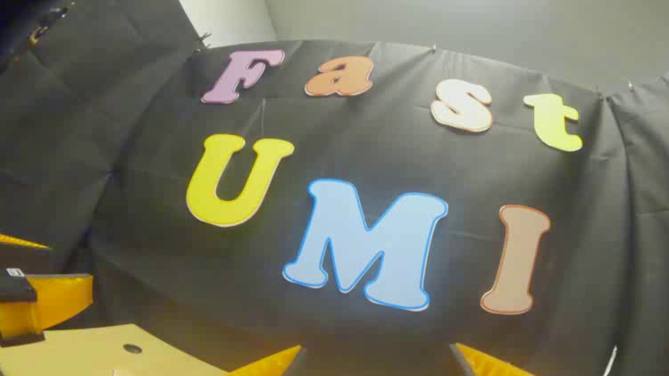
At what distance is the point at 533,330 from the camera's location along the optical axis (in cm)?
39.5

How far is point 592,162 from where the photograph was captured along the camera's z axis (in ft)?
1.563

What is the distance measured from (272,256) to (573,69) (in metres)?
1.230

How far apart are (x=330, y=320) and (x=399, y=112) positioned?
509mm

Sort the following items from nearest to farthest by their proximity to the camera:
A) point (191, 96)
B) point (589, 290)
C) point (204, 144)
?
point (589, 290)
point (204, 144)
point (191, 96)

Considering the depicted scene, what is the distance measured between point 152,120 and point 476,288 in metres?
0.965

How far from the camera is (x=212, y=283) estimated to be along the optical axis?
1.791 ft

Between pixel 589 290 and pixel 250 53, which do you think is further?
pixel 250 53

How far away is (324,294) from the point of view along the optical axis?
49.7cm

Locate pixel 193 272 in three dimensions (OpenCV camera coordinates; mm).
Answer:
(-326, 200, 565)

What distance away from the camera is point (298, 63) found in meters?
0.707

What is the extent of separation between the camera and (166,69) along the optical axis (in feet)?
2.457

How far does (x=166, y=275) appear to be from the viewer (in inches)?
22.79

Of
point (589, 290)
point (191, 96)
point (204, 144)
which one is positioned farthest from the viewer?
point (191, 96)

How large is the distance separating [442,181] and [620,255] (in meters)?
0.498

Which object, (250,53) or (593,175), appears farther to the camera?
(250,53)

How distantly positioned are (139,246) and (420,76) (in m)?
0.854

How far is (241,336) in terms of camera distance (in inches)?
19.56

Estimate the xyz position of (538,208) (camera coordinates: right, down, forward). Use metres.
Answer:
(0.410, 0.034, 0.474)

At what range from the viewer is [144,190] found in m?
0.650

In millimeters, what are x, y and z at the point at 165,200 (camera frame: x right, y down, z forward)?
(-428, 18, 632)

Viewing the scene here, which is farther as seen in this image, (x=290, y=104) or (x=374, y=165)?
(x=290, y=104)

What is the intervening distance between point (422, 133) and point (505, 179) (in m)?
0.204
